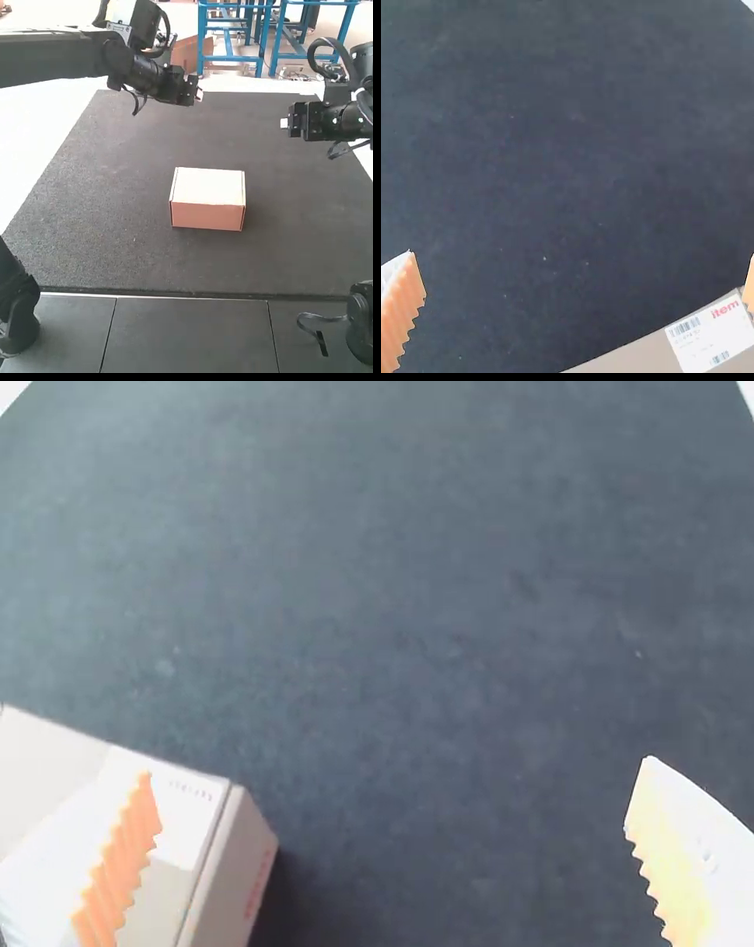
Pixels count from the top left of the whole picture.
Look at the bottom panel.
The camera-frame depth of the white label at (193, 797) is 297mm.
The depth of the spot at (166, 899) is 271mm.
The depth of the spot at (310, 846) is 375mm.
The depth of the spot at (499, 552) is 489mm.
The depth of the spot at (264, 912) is 355mm.
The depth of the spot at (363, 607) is 466mm.
